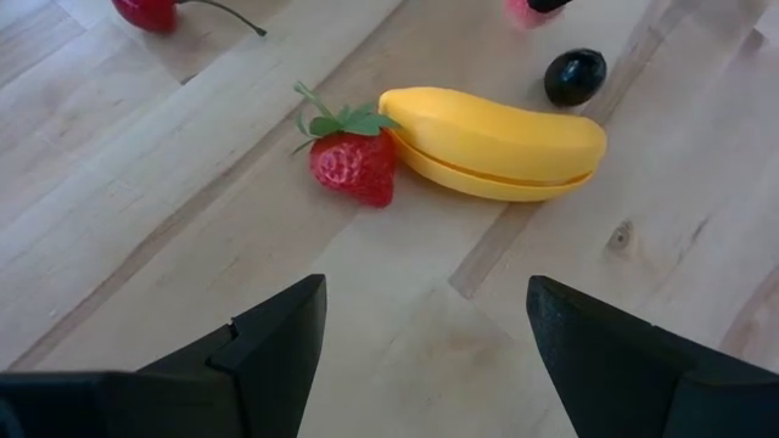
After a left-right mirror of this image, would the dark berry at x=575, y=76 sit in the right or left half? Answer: left
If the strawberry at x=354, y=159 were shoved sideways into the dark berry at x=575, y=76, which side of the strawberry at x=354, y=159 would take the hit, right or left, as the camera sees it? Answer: right
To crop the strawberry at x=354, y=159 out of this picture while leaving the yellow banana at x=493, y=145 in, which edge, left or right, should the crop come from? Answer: left
